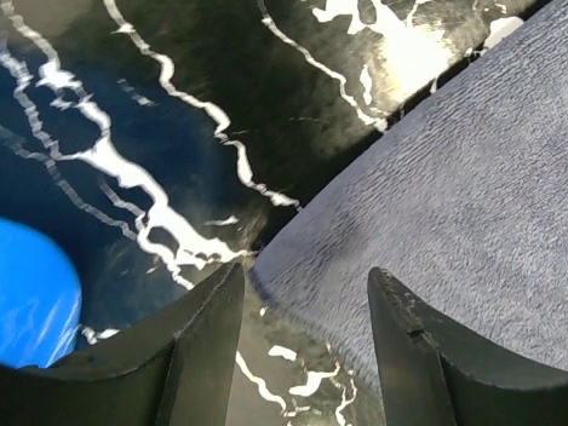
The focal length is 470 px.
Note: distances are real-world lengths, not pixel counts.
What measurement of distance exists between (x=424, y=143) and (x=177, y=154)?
8.4 centimetres

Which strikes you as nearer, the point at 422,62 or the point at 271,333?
the point at 422,62

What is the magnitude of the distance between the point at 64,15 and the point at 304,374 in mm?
160

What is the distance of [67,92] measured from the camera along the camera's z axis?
159 millimetres

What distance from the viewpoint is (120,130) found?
0.163 m

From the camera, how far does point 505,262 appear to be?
0.176 m

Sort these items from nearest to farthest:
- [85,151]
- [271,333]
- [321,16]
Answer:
[321,16], [85,151], [271,333]

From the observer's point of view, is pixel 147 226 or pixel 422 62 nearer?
pixel 422 62

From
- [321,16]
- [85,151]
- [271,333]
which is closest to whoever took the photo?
[321,16]

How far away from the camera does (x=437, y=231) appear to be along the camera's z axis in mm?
172

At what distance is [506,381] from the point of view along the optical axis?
0.060 meters

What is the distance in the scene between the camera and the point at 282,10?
0.480 ft

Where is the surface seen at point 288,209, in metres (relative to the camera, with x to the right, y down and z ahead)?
(0.002, -0.001, 0.172)

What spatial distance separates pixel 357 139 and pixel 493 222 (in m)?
0.060

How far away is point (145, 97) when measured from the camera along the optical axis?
15.9 centimetres

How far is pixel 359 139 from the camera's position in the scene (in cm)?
16.1

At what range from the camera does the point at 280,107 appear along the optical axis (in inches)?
6.21

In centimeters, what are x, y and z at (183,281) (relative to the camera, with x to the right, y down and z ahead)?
(-3.9, 2.7, 18.5)

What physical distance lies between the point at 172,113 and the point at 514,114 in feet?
0.375

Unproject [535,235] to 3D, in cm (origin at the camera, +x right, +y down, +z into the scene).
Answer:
(9.4, 0.8, 17.0)

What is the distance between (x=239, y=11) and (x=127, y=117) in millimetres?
51

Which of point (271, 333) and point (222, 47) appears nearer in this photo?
point (222, 47)

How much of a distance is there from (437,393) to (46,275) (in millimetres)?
144
